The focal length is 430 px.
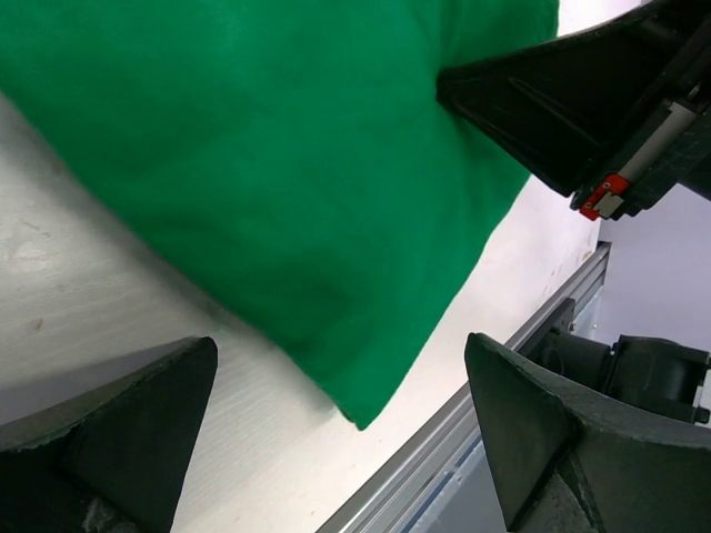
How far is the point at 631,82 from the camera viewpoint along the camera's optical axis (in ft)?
0.527

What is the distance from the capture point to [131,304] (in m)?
0.127

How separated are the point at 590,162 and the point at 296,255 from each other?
12.4cm

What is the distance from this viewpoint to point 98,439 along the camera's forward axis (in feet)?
0.268

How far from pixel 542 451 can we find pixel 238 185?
0.352ft

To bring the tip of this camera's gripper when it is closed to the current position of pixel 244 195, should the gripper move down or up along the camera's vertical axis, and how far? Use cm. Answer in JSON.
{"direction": "up", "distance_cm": 4.7}

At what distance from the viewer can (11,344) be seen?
10.6 centimetres

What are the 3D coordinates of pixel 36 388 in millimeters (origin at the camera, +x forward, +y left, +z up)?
(112, 86, -31)

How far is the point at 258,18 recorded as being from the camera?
128 mm

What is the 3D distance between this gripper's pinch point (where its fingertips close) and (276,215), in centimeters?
4.7

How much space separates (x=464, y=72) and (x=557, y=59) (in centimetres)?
3.9

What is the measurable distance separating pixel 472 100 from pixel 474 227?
0.078m

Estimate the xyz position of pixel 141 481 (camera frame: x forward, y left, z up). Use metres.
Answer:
(0.098, 0.051, -0.049)

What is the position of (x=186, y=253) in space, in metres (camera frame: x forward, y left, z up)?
(0.130, 0.053, 0.005)

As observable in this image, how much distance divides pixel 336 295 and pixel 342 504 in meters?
0.142

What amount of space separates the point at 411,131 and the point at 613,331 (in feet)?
2.231

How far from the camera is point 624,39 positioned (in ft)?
0.509

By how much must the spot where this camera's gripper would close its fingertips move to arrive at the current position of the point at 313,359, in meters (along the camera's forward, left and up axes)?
(0.029, 0.012, -0.012)

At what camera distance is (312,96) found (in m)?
0.149

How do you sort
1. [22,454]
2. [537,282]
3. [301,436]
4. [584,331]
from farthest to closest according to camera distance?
[584,331]
[537,282]
[301,436]
[22,454]

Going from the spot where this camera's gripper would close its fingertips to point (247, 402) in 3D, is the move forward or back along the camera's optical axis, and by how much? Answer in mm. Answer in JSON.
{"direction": "forward", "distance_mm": 22}

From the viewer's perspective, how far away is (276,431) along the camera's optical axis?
18.7 centimetres

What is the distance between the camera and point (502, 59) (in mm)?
181

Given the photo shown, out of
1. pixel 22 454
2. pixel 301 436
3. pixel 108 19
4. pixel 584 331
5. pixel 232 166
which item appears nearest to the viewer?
pixel 22 454

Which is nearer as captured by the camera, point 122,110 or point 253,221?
point 122,110

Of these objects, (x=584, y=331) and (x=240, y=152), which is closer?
(x=240, y=152)

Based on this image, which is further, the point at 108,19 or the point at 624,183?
the point at 624,183
